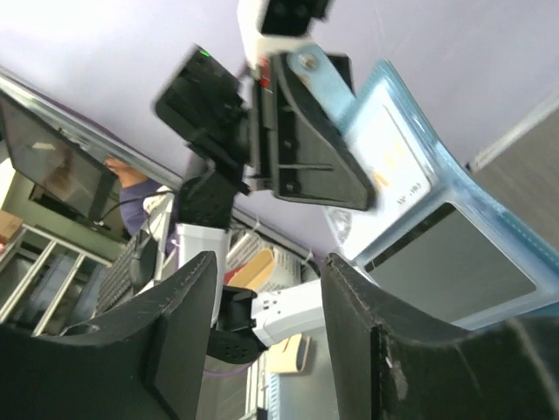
**Question:** Quick one: depth of the point at column 159, row 146?
a. 106.6 centimetres b. 72.3 centimetres
**Answer:** b. 72.3 centimetres

**Question:** how far between the point at column 159, row 146 and the point at column 458, row 204
a. 64.3 centimetres b. 130.4 centimetres c. 264.8 centimetres
**Answer:** a. 64.3 centimetres

**Question:** Judging by depth only, is the point at column 458, row 231 nearer to the viewer than the point at column 164, row 92?
a. No b. Yes
**Answer:** b. Yes

**Question:** Camera distance of the point at column 293, row 316?
a. 25.4 centimetres b. 12.9 centimetres c. 98.2 centimetres d. 49.9 centimetres
**Answer:** d. 49.9 centimetres

**Question:** Which one is less deep in the scene, the point at column 251, row 252 or the point at column 282, row 334?
a. the point at column 251, row 252 b. the point at column 282, row 334
**Answer:** b. the point at column 282, row 334

